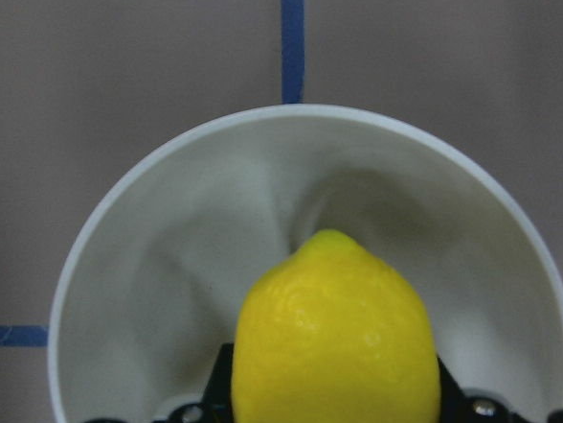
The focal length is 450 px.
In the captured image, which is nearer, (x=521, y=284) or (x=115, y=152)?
(x=521, y=284)

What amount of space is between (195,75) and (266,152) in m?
0.068

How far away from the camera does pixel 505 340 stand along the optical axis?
16.4 centimetres

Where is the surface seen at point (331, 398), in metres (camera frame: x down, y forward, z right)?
(0.045, 0.108, 0.012)

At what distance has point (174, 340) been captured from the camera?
0.175 metres

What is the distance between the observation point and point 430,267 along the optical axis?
0.183 metres

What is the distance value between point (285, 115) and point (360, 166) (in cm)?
4.3

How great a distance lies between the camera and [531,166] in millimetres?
184

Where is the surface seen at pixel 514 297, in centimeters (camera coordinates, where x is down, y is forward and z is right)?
(3.1, 15.7, 8.3)

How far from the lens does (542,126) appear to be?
0.183m

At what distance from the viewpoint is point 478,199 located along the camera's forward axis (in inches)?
5.82

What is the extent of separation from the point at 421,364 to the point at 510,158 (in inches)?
4.32

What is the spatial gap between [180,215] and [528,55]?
0.154 metres

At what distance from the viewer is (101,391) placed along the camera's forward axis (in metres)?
0.145

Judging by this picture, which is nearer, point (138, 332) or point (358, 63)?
point (138, 332)

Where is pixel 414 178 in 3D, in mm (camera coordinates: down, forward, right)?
(-11, 156, 47)

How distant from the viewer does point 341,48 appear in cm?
18.8

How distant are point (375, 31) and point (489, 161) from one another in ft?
0.240

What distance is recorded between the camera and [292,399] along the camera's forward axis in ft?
0.362

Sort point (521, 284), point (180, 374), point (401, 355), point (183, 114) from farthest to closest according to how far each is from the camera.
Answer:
1. point (183, 114)
2. point (180, 374)
3. point (521, 284)
4. point (401, 355)

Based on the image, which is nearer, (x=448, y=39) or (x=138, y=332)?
(x=138, y=332)

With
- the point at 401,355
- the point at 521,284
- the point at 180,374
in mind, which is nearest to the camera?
the point at 401,355
